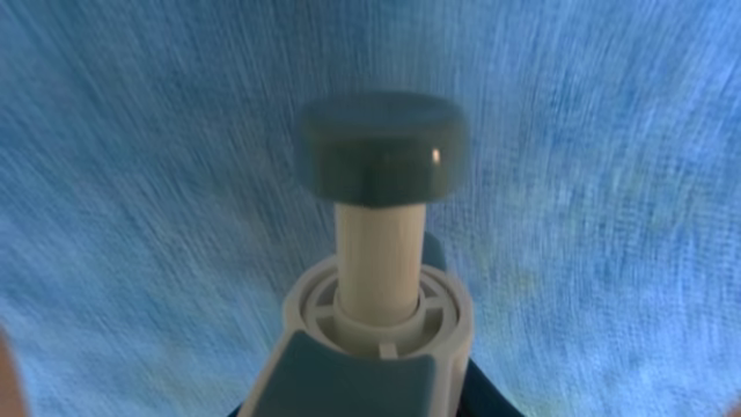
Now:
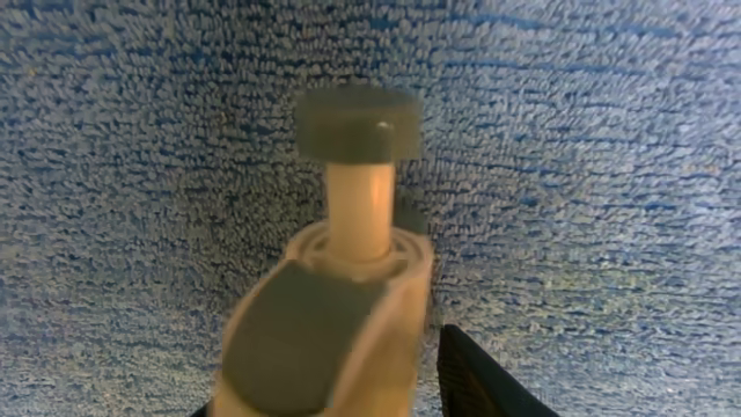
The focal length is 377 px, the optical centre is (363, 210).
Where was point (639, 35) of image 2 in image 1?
out of view
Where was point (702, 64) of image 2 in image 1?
out of view
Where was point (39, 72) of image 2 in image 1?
out of view
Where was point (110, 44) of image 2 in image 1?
out of view
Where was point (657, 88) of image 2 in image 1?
out of view
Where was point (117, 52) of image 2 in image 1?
out of view
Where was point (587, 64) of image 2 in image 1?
out of view
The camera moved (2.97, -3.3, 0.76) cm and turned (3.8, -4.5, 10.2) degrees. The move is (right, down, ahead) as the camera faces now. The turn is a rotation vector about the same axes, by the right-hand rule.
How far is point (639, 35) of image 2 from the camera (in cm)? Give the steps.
Match in image 1: out of view, so can't triangulate
Estimated depth: about 7.0 cm
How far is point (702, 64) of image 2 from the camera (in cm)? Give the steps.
Match in image 1: out of view, so can't triangulate
Estimated depth: about 7.2 cm
